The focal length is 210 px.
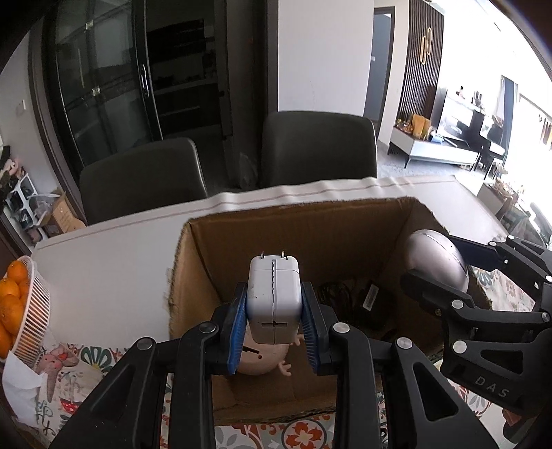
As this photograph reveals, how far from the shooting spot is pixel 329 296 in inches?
9.30

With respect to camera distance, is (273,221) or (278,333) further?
(273,221)

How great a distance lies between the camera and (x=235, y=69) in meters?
1.007

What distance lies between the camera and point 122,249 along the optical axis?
337 mm

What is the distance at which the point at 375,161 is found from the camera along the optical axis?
24.74 inches

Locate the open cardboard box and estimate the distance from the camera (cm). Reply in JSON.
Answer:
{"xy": [362, 221], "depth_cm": 19.6}

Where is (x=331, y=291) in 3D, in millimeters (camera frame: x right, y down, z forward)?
(68, 66, 235)

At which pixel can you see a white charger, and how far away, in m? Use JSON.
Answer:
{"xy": [274, 299], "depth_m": 0.104}

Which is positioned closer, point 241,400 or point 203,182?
point 241,400

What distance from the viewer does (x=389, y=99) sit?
78.56 inches

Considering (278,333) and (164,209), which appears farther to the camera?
(164,209)

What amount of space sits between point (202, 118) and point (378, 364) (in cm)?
318.5

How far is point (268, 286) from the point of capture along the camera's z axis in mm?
110

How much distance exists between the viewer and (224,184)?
1.729 m

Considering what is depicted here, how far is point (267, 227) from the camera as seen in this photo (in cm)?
18.1

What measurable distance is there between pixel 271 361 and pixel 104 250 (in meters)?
0.389

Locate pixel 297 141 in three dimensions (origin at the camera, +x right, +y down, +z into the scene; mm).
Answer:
(69, -274, 578)

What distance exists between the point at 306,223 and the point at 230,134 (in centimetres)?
139.5

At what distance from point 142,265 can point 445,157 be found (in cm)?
330.8
